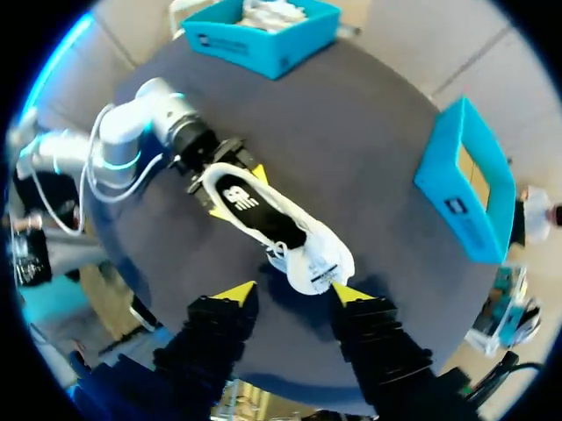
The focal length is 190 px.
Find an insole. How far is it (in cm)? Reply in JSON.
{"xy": [242, 201], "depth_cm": 30.3}
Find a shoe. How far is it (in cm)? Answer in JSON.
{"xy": [268, 214], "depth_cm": 30.2}
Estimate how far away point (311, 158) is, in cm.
35.5
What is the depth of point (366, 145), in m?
0.364
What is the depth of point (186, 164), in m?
0.253
